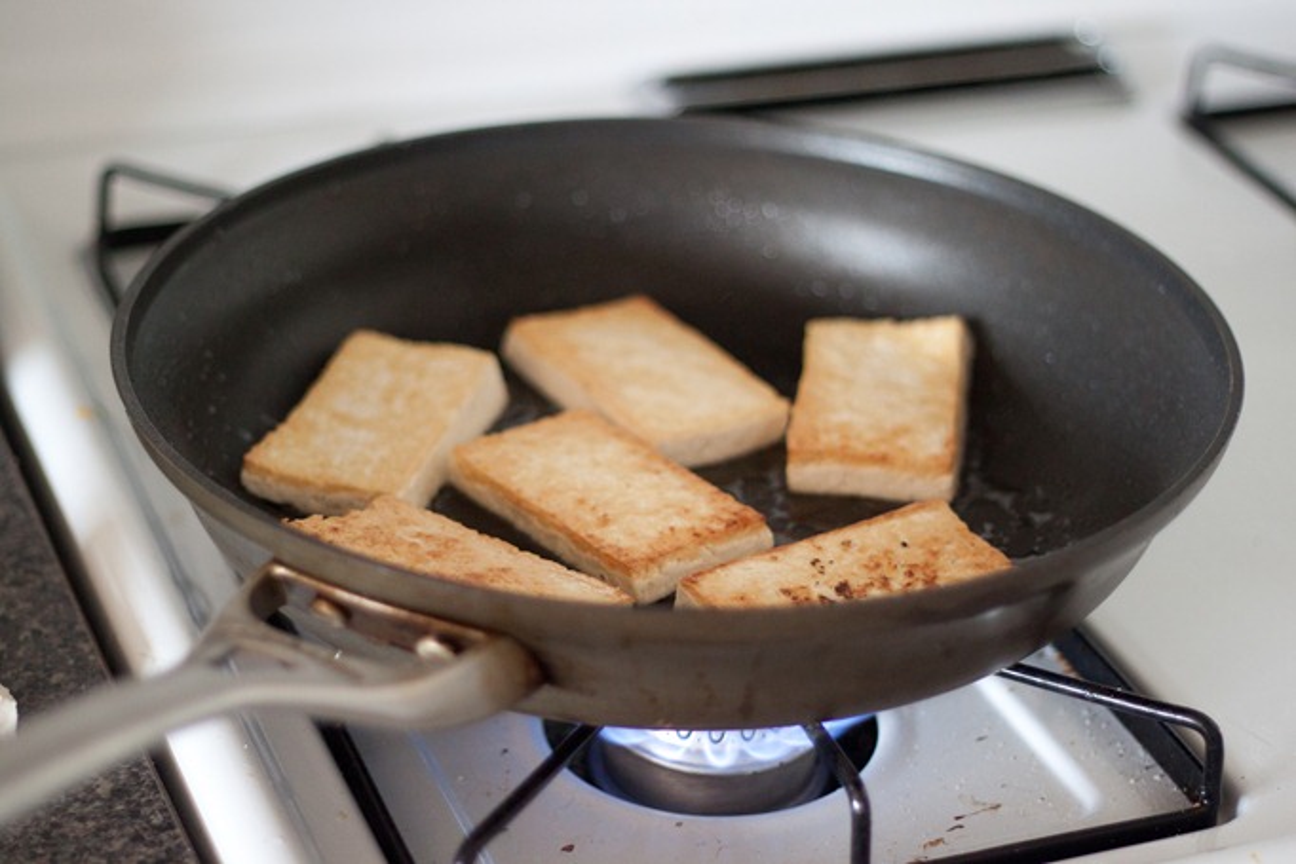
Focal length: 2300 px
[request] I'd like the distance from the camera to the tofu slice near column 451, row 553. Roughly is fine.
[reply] around 60cm
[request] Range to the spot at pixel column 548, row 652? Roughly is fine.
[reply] around 51cm
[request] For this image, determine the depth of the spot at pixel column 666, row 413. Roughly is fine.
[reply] around 71cm
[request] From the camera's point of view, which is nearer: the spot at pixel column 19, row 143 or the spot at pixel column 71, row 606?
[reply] the spot at pixel column 71, row 606
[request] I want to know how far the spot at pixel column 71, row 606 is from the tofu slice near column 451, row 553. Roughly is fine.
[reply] around 10cm
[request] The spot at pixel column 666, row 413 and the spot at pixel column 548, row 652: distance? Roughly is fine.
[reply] around 21cm
